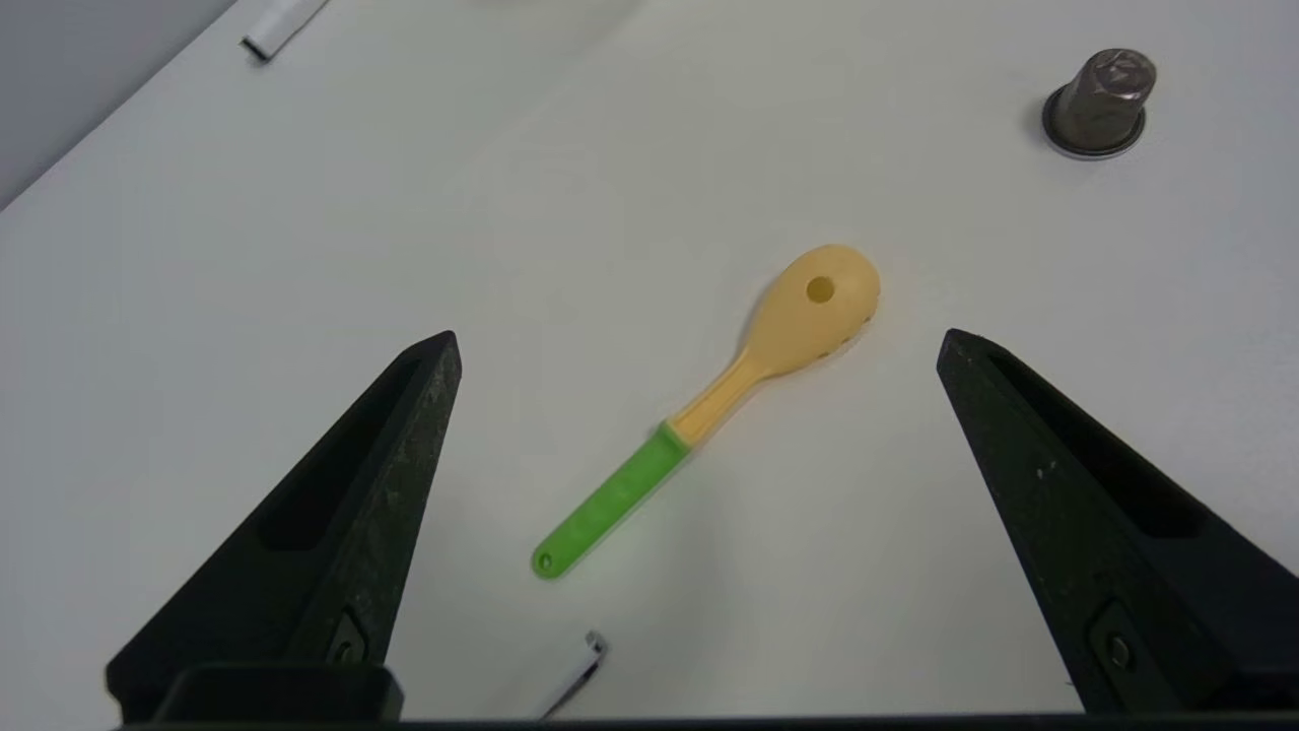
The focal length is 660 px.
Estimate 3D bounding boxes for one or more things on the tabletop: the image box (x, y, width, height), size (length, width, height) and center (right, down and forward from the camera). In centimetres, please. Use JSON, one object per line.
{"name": "metal lug nut", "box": [1042, 49, 114, 110], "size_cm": [2.9, 2.4, 2.9], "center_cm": [16.6, -9.5, 24.2]}

